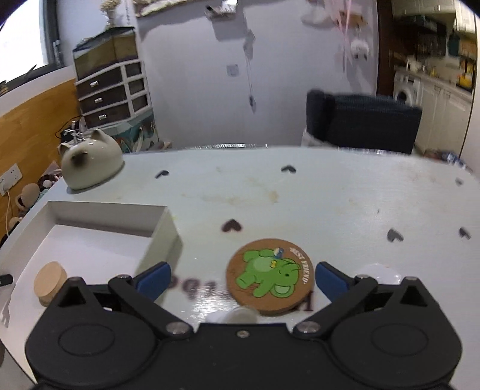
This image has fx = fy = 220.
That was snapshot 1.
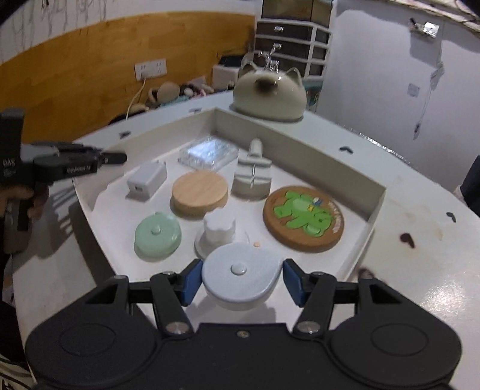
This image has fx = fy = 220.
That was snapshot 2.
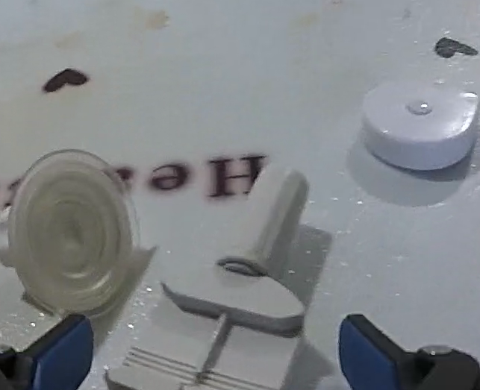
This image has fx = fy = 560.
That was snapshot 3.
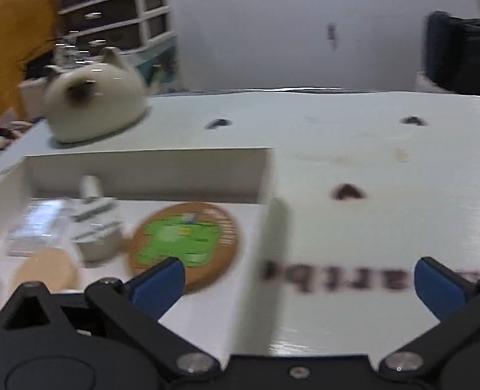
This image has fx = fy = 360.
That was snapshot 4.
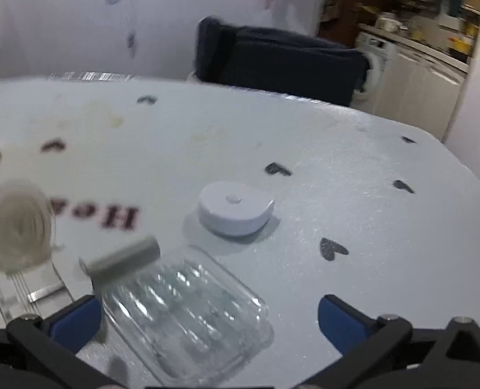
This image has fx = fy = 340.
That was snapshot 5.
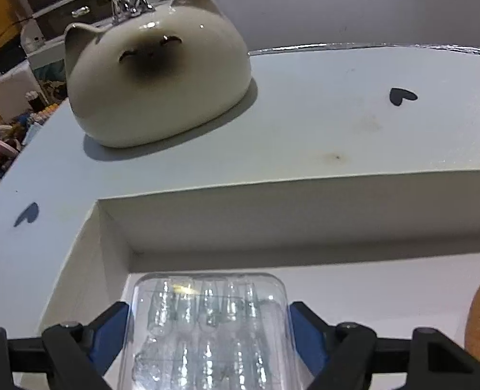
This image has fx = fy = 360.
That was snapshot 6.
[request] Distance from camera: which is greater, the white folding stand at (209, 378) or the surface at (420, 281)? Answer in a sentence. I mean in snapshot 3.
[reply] Of the white folding stand at (209, 378) and the surface at (420, 281), the camera is farther from the surface at (420, 281).
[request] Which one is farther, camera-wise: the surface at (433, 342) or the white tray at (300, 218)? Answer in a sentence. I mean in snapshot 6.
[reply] As for the surface at (433, 342) and the white tray at (300, 218), the farther away is the white tray at (300, 218).
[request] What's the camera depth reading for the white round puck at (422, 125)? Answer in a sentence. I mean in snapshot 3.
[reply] From the lens, the white round puck at (422, 125) is about 23.0 centimeters away.
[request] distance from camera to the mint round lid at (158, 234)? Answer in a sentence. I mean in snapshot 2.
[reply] The mint round lid at (158, 234) appears at a camera distance of 21.3 centimeters.
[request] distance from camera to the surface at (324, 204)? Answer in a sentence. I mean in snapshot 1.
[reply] The image puts the surface at (324, 204) at a depth of 32.9 centimeters.
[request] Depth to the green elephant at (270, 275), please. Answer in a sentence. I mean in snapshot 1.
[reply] The depth at the green elephant at (270, 275) is 23.6 centimeters.
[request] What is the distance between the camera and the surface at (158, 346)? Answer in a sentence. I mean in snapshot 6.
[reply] From the look of it, the surface at (158, 346) is 17.1 centimeters from the camera.
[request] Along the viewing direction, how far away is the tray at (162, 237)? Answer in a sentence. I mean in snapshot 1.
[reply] From the look of it, the tray at (162, 237) is 25.8 centimeters from the camera.
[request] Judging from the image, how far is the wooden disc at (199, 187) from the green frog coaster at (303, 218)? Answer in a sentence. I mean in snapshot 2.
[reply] The green frog coaster at (303, 218) lies at a distance from the wooden disc at (199, 187) of about 12.6 centimeters.
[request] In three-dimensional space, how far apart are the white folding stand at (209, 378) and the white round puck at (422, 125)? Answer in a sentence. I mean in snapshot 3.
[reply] From the white folding stand at (209, 378) to the white round puck at (422, 125) it is 14.7 centimeters.
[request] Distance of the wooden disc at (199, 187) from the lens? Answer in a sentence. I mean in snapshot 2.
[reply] Measured from the camera, the wooden disc at (199, 187) is 26.1 centimeters away.
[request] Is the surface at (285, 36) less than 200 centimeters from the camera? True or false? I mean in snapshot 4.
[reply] True
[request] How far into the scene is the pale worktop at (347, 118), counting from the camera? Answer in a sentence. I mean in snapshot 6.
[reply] The z-distance from the camera to the pale worktop at (347, 118) is 28.1 centimeters.
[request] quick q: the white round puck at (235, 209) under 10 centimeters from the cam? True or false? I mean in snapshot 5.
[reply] False
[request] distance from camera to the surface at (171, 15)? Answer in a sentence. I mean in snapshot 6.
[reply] The estimated depth of the surface at (171, 15) from the camera is 26.2 centimeters.
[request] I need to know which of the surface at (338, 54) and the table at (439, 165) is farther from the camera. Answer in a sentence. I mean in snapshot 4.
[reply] Between the surface at (338, 54) and the table at (439, 165), the object deeper in the scene is the surface at (338, 54).
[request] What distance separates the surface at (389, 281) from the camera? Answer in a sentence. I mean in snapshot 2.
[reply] The distance between the camera and the surface at (389, 281) comes out to 20.4 centimeters.
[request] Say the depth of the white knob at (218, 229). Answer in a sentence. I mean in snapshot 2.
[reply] Relative to the camera, the white knob at (218, 229) sits at a depth of 19.5 centimeters.
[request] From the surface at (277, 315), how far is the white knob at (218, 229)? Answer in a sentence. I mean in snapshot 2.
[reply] Going straight from the surface at (277, 315) to the white knob at (218, 229) covers 9.2 centimeters.
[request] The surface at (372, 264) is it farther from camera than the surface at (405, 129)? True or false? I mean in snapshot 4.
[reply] False
